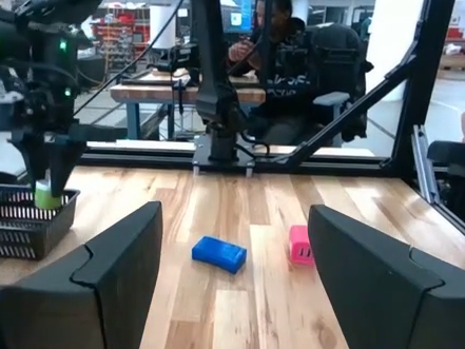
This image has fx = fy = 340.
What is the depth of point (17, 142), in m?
0.423
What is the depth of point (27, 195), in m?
0.497
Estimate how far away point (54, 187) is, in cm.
44.2
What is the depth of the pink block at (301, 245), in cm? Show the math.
Actual size ≈ 4.7 cm
Edge pixels: (301, 226), (301, 264)
Size in the image = 264 − 226 = 38 px
Depth = focal length × actual size / size in the image = 340 × 4.7 / 38 = 42.1 cm
